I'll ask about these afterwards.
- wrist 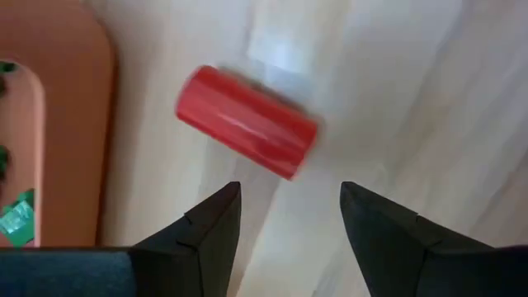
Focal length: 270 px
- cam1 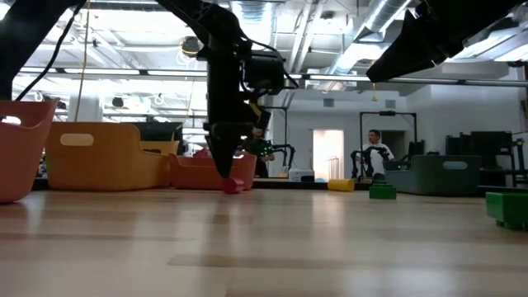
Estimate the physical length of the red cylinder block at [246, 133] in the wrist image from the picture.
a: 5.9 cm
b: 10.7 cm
a
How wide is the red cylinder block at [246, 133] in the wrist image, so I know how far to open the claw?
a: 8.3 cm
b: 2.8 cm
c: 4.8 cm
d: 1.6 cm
b
